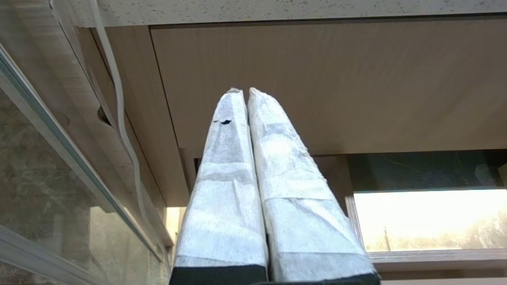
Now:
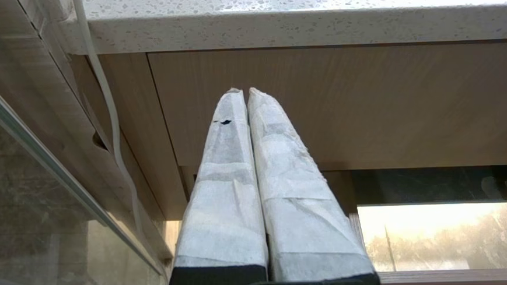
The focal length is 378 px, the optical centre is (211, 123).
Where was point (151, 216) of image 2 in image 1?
[152, 199]
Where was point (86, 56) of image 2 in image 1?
[92, 28]
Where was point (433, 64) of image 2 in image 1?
[422, 41]
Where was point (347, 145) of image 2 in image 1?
[342, 127]
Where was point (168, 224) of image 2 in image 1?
[169, 210]
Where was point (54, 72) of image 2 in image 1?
[63, 43]
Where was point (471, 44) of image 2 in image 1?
[457, 21]
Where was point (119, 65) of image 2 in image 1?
[124, 42]
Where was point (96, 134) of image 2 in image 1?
[101, 108]
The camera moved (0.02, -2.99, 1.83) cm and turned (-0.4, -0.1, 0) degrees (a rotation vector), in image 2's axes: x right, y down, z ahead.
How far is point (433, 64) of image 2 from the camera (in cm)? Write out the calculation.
Same point in image 1: (422, 41)
Lens distortion: small
Corrected for the turn = (422, 41) rotated by (0.4, 0.1, 0) degrees = (423, 38)
Parallax in y = 38 - 64 = -26 px
Pixels from centre = 38 - 123 = -85 px
Depth = (focal length * move down - pixels from centre * move ahead) / parallax = (378 * (-2.99) - (-85) * 1.83) / (-26) = (-1130.22 - (-155.55)) / (-26) = -974.67 / (-26) = 37.5 cm
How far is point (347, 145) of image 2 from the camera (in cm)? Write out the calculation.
Same point in image 1: (342, 127)
Lens distortion: small
Corrected for the turn = (342, 127) rotated by (0.4, 0.1, 0) degrees = (343, 124)
Parallax in y = 124 - 145 = -21 px
Pixels from centre = 124 - 123 = 1 px
Depth = (focal length * move down - pixels from centre * move ahead) / parallax = (378 * (-2.99) - 1 * 1.83) / (-21) = (-1130.22 - 1.83) / (-21) = -1132.05 / (-21) = 53.9 cm
